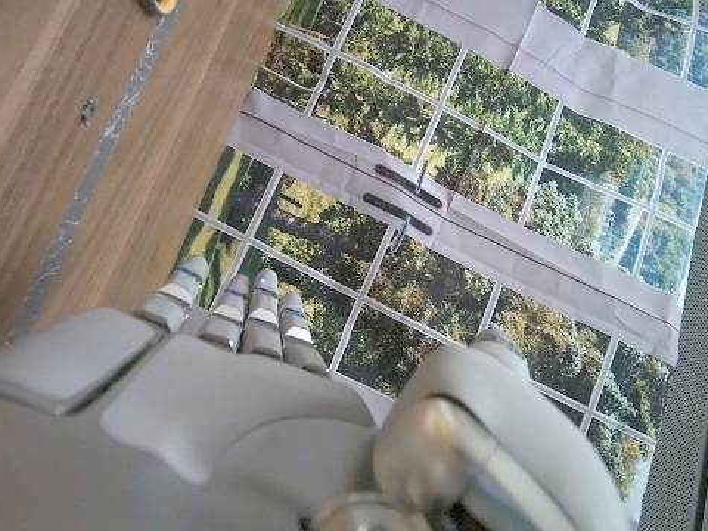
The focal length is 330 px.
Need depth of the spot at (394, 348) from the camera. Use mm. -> 533 millimeters.
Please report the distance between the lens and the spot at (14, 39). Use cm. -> 13.6 centimeters.
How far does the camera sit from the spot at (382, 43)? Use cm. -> 58.4 centimeters.
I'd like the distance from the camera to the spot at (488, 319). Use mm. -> 560 millimeters.
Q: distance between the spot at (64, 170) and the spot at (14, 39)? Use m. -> 0.074 meters.
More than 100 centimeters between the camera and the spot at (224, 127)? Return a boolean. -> False
